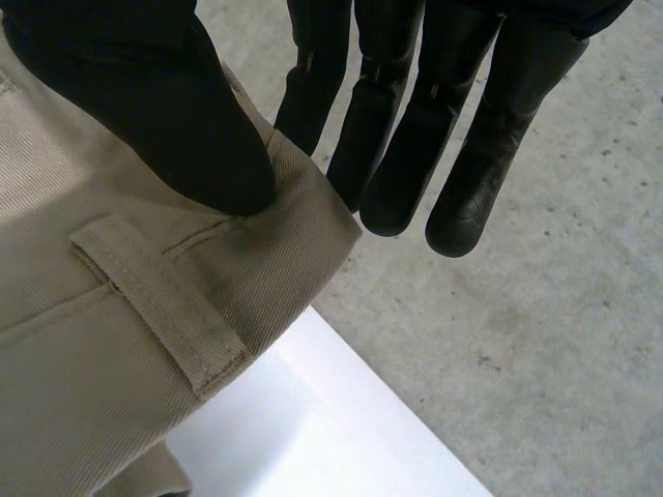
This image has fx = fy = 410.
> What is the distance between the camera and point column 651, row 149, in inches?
17.2 in, roughly.
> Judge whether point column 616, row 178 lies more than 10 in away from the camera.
yes
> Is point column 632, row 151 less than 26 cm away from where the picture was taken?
no
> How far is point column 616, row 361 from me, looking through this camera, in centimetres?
Maybe 44.4 cm.
